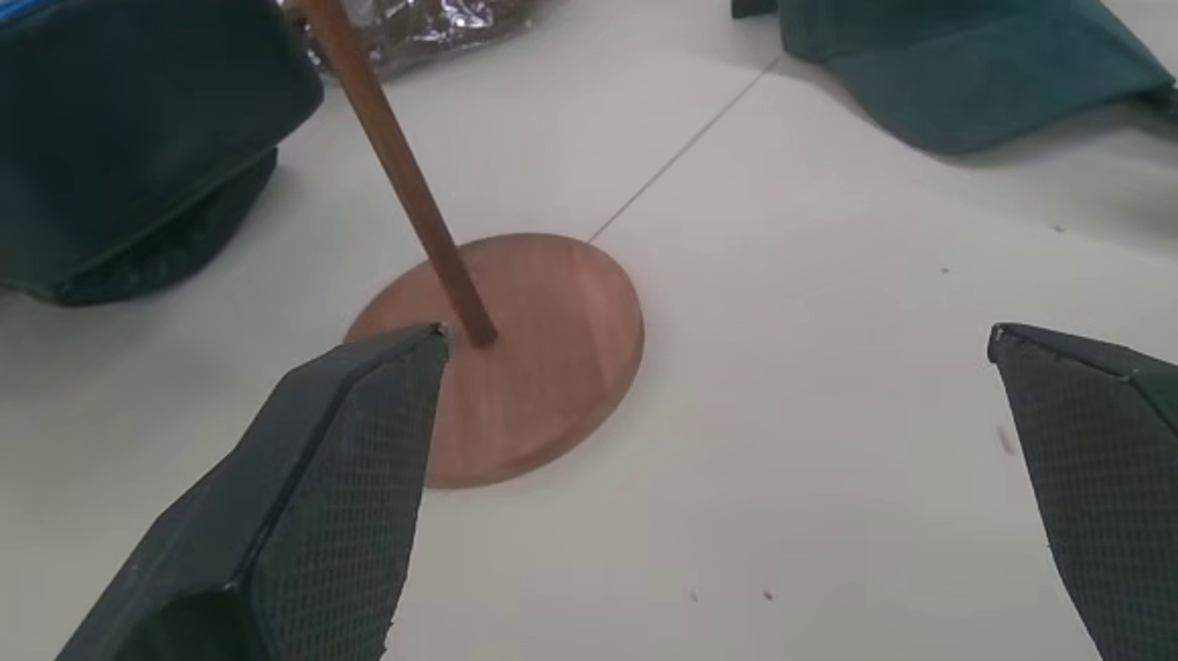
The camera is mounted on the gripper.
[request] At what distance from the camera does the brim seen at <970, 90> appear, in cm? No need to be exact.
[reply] I'd say 40cm.
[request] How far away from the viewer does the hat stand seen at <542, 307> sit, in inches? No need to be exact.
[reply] 14in or so.
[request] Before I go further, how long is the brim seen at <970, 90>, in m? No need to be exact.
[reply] I'd say 0.14m.
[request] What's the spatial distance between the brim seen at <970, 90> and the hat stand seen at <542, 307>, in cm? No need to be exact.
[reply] Close to 24cm.
